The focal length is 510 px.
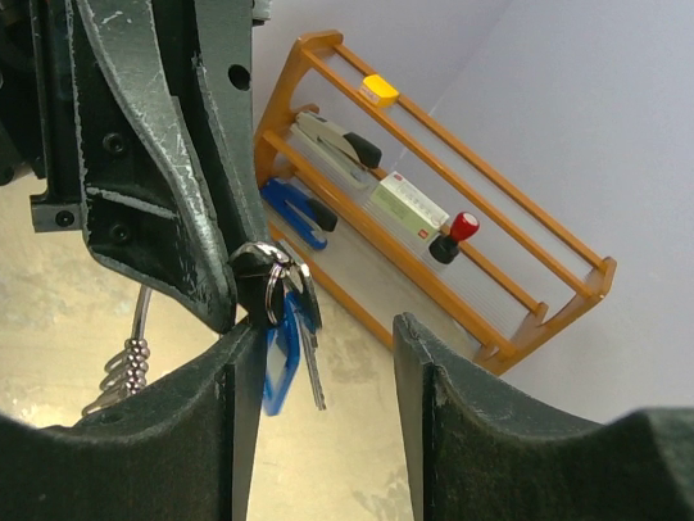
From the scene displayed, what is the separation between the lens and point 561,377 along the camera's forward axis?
79.9cm

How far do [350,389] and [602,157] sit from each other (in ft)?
1.636

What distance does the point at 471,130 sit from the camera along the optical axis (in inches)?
36.78

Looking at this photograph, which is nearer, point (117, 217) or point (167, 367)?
point (117, 217)

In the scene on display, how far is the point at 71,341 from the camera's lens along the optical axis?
56.7 centimetres

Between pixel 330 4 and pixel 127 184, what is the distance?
0.649m

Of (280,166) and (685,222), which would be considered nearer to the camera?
(685,222)

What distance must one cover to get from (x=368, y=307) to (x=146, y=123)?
2.330ft

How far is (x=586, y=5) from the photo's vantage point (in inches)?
30.07

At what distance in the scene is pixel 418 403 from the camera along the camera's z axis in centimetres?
10.0

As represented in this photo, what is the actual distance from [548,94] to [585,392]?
18.48 inches

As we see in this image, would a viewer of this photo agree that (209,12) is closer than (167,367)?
Yes

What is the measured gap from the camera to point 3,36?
8.36 inches

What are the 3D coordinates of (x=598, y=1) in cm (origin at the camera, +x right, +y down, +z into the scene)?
(37.0, -38.1, 75.0)

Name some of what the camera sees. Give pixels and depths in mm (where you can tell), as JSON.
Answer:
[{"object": "keyring", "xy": [262, 266]}, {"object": "blue-tagged key", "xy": [282, 353], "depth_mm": 134}]

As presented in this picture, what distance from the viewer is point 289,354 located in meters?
0.133

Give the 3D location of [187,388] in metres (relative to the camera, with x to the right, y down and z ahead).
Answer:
(-0.028, 0.022, 0.087)

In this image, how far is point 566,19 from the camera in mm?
789
